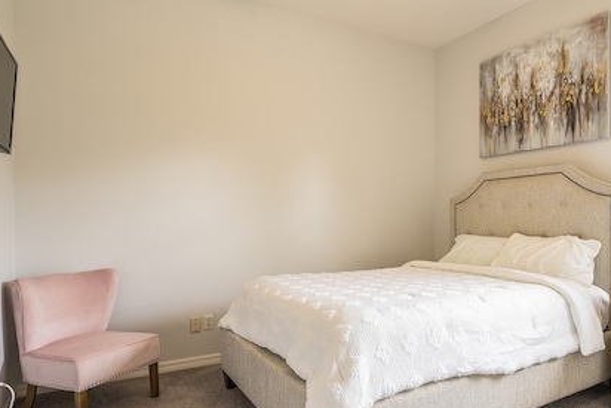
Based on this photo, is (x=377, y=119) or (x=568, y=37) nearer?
(x=568, y=37)

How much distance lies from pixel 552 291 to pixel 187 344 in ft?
8.40

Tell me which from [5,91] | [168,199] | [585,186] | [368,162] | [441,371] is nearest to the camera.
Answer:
[441,371]

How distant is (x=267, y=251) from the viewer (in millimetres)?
3505

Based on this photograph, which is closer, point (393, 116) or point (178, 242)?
point (178, 242)

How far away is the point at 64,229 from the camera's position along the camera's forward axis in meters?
2.96

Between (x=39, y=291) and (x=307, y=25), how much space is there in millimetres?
2816

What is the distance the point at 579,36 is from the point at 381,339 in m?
2.73

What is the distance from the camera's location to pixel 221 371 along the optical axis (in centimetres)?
304

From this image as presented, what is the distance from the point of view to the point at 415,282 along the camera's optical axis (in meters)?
2.43

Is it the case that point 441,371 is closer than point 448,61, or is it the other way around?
point 441,371

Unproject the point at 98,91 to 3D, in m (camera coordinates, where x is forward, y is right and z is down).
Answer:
(3.09, -1.38, -0.76)

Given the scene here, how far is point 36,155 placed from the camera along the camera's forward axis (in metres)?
2.93

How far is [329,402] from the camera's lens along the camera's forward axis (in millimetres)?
1483

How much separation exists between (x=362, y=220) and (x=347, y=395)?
2.52 metres

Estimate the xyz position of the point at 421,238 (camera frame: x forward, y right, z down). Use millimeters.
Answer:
(4191, 1232, 360)

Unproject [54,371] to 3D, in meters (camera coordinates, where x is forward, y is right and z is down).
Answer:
(2.33, -1.28, 0.88)

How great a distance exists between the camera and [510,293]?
204cm

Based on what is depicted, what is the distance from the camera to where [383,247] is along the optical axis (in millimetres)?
3979

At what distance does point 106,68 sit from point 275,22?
1.35 meters

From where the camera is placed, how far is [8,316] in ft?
8.93

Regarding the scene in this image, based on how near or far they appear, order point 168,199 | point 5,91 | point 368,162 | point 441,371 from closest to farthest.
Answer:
point 441,371
point 5,91
point 168,199
point 368,162

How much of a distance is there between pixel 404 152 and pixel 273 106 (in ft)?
4.63
